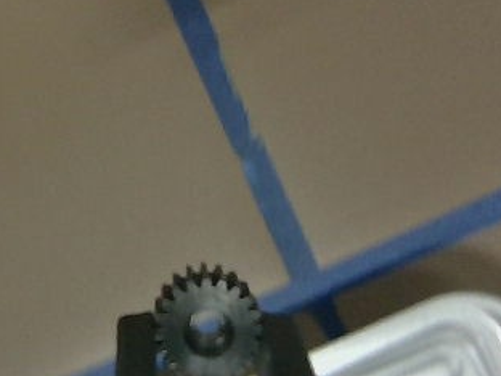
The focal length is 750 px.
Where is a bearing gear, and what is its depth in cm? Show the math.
Pixel: (206, 310)
Edges: (158, 326), (260, 326)
Span in the image = 260 - 158 = 102 px
Actual span ≈ 2.0 cm
Depth = focal length × actual span / span in the image = 750 × 2.0 / 102 = 14.7 cm
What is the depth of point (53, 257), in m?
0.26
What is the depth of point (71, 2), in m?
0.24
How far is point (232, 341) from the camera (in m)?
0.14
